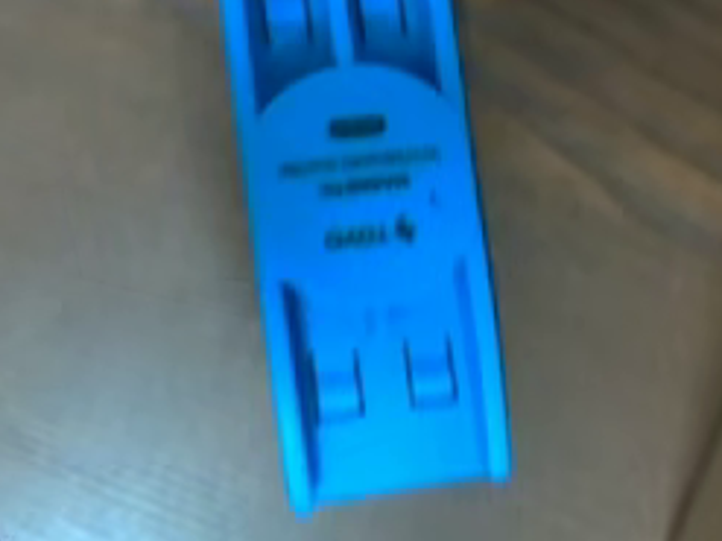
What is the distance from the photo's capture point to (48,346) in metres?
0.228

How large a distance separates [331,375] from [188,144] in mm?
65

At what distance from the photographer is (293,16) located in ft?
0.722

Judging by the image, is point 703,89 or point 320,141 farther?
point 703,89

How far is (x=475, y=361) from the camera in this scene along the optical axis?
0.217m

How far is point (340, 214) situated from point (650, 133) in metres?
0.088

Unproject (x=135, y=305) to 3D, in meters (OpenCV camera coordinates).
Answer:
(-0.052, 0.008, 0.230)

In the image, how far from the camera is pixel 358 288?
0.686 ft

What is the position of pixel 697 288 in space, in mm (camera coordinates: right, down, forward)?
(87, 4, 240)

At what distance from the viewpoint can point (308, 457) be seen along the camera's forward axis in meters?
0.221

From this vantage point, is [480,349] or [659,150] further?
[659,150]

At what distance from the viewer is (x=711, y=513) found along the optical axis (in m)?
0.226

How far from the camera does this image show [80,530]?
22.9cm

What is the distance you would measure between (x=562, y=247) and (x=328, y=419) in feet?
0.237

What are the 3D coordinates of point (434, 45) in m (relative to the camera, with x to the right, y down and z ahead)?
(0.017, -0.052, 0.216)

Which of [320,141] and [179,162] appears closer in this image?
[320,141]

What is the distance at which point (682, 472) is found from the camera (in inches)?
9.43

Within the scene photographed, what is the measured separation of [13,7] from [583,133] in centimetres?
14.1

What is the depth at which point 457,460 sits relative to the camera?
0.747ft

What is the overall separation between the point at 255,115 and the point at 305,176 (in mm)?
18
